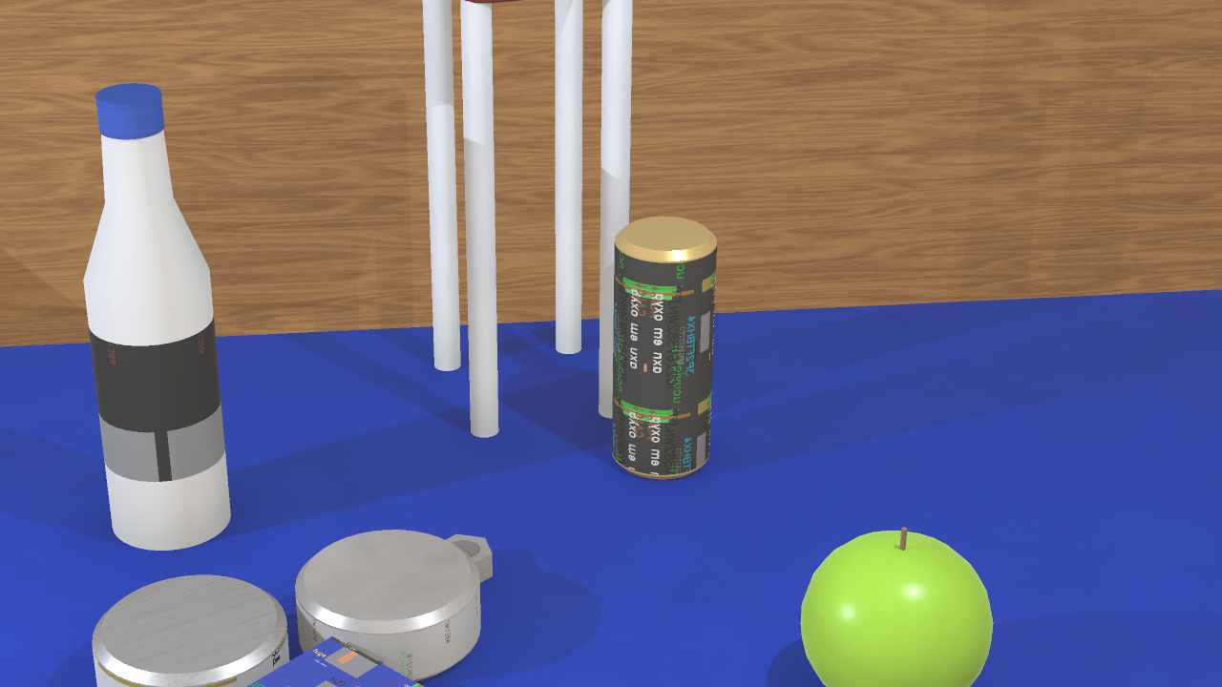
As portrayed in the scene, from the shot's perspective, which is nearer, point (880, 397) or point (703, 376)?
point (703, 376)

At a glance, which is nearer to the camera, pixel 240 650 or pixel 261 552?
pixel 240 650

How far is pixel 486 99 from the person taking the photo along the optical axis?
1.029 meters

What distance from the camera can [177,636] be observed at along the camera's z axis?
0.881 metres

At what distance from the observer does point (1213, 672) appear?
36.40 inches

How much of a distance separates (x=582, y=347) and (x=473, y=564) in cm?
29.9

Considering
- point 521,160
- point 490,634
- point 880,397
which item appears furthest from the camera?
point 521,160

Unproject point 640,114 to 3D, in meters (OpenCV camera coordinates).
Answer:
(0.020, -0.158, 1.377)

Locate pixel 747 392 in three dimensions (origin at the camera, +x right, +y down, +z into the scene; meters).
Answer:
(0.079, 0.029, 1.167)

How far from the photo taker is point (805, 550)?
1.015 m

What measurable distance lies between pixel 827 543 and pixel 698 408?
0.101m

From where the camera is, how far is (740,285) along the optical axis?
1.445 metres

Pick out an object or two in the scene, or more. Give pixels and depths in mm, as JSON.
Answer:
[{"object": "bottle", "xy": [153, 341], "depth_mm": 957}]

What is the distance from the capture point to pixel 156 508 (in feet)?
3.271

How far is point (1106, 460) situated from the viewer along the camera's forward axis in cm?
110.0

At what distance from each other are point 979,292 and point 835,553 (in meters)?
0.625

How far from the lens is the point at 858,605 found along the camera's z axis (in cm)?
85.5

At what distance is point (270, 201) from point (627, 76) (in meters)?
0.404
